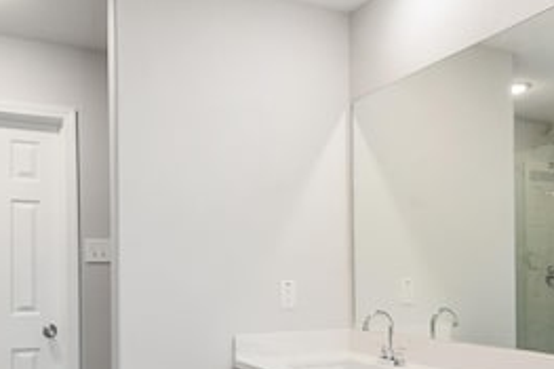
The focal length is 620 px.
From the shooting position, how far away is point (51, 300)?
314 centimetres

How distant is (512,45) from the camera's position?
2.10 meters

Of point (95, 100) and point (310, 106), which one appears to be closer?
point (310, 106)

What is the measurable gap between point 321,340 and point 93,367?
4.01 feet

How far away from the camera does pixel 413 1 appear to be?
2.55 m

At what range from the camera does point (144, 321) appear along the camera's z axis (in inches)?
91.9

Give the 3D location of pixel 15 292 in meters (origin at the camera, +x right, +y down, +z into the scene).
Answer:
(-1.30, 0.55, 3.09)

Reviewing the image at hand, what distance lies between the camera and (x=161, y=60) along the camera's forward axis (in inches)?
99.0

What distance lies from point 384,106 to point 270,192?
1.98 feet

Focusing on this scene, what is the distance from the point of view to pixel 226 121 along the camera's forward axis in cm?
259

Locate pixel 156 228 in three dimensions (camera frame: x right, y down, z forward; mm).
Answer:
(-458, 181, 2403)

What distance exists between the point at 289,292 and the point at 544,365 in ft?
3.60

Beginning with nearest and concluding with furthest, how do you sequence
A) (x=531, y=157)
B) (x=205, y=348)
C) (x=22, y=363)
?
(x=531, y=157), (x=205, y=348), (x=22, y=363)

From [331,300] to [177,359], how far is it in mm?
740

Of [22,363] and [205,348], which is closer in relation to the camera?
[205,348]

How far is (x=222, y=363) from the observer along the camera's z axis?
8.04 feet

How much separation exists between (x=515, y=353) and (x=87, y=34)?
245 cm

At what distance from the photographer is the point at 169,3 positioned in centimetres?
257

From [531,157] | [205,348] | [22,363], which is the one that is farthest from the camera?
[22,363]

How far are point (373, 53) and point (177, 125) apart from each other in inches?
35.8

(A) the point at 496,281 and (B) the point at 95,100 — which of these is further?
(B) the point at 95,100

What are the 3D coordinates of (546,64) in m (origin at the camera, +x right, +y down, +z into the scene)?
(0.85, -0.36, 2.01)

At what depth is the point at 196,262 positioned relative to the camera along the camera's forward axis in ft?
8.07
